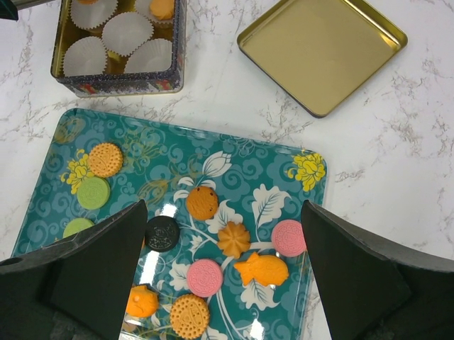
Prompt: Would a person facing the camera need to reach to their right to get the gold tin at pixel column 319, row 47?
Response: no

Prompt: Pushing the gold tin at pixel column 319, row 47 rightward: does that bring it nearer the image centre?
Response: no

